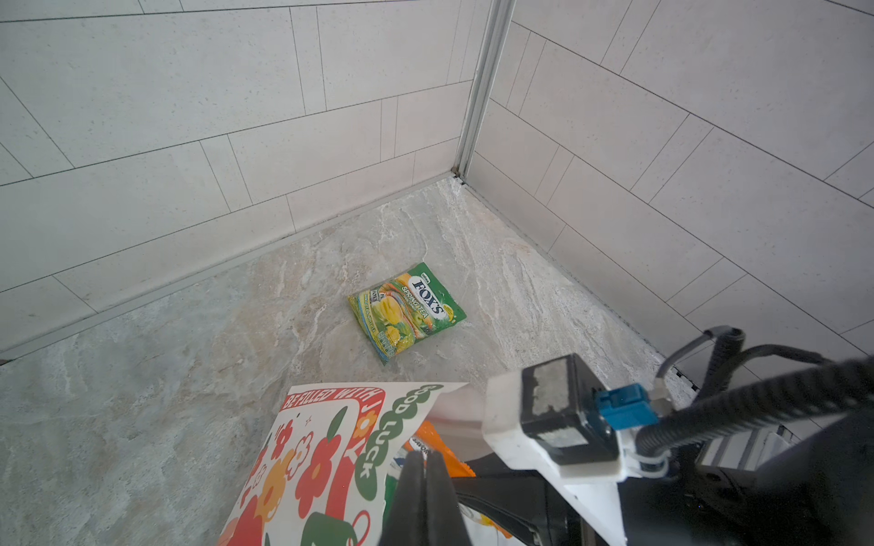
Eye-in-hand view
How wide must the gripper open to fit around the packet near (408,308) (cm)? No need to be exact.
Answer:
Best guess: 16 cm.
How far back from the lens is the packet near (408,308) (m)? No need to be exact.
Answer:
Close to 0.51 m.
